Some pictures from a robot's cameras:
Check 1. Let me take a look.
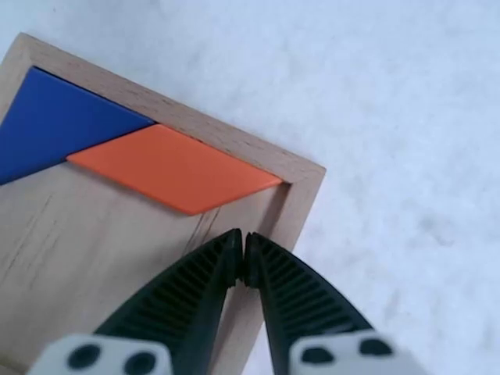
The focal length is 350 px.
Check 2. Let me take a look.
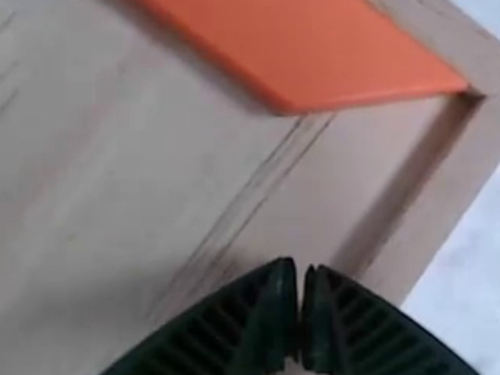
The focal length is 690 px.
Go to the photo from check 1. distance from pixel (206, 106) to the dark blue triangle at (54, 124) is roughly 2.1in
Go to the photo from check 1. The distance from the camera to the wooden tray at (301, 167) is 4.9in.
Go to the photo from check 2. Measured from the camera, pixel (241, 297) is 4.5in away.
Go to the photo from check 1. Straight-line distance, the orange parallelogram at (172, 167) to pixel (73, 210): 1.6in.
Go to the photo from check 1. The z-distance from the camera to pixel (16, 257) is 4.9in.
